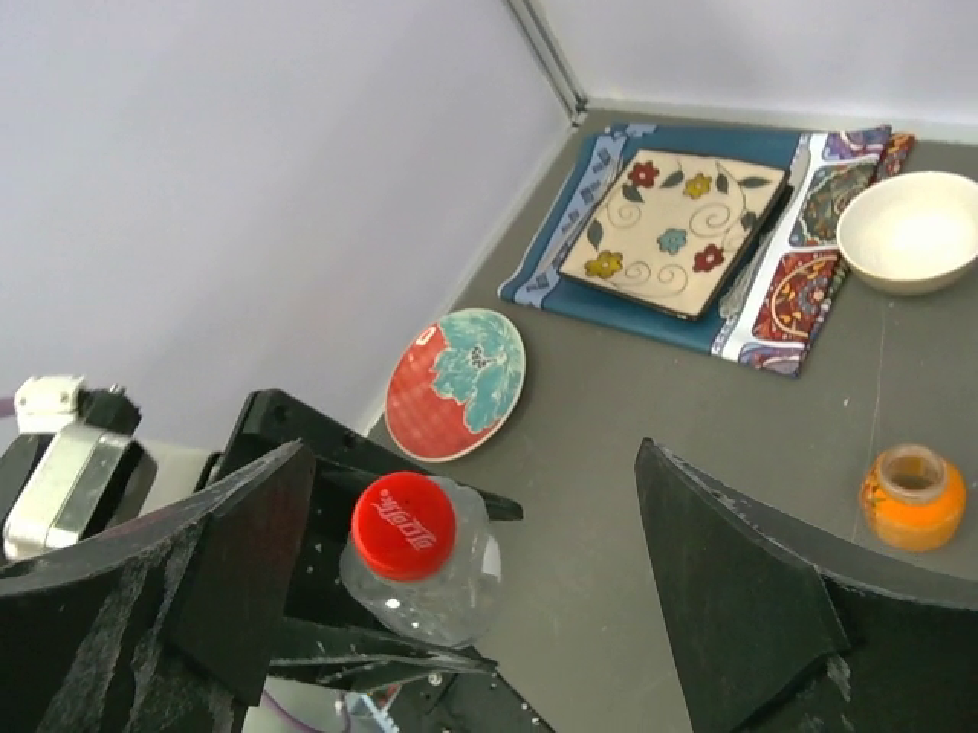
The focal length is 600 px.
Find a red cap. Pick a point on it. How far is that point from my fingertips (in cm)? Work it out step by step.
Where the fingertips would meet: pixel (473, 452), depth ≈ 14.9 cm
Red cap: pixel (402, 515), depth ≈ 17.0 cm
Ahead = object depth − fingertip depth = 17.0 − 14.9 = 2.1 cm
Right of the fingertips ≈ -2.1 cm
Down from the fingertips ≈ 2.1 cm
Total distance = √(ahead² + right² + down²) = √(2.1² + (-2.1)² + 2.1²) = 3.6 cm
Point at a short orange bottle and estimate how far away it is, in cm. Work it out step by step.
Pixel: (911, 497)
Edge pixels: (870, 473), (958, 526)
Apparent span = √((958 − 870)² + (526 − 473)²) = 103 px
Actual span ≈ 7.0 cm
Depth = focal length × actual span / apparent span = 600 × 7.0 / 103 = 40.8 cm
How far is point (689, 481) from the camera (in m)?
0.11
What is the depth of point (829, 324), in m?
0.58
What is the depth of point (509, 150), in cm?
93.3
